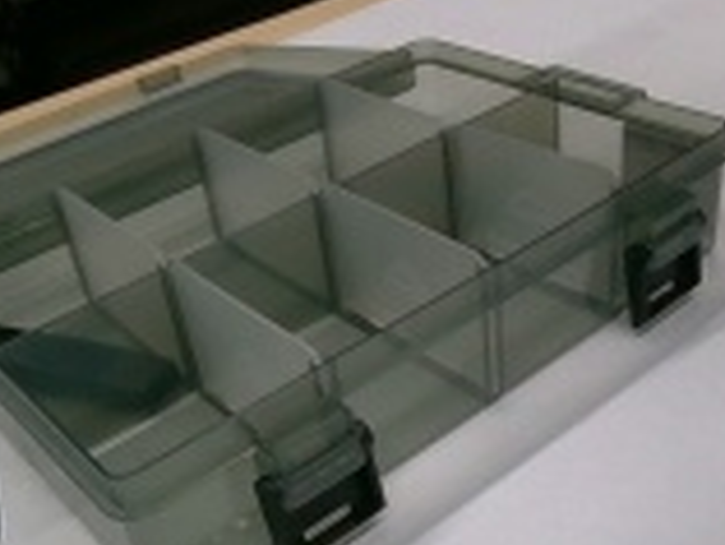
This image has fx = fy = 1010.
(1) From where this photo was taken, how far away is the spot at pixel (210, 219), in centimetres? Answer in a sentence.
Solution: The distance from the camera to the spot at pixel (210, 219) is 33.4 cm.
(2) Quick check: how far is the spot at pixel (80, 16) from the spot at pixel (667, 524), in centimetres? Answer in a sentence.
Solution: The straight-line distance between the spot at pixel (80, 16) and the spot at pixel (667, 524) is 133.5 cm.
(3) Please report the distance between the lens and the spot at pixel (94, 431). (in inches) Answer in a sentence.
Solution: The spot at pixel (94, 431) appears at a camera distance of 10.1 in.
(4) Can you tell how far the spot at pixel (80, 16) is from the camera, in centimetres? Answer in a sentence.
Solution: Seen from the camera, the spot at pixel (80, 16) lies at a depth of 140.5 cm.
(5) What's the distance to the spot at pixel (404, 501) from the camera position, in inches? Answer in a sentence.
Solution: The estimated depth of the spot at pixel (404, 501) from the camera is 9.0 in.
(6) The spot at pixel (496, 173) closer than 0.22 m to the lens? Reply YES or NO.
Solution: NO
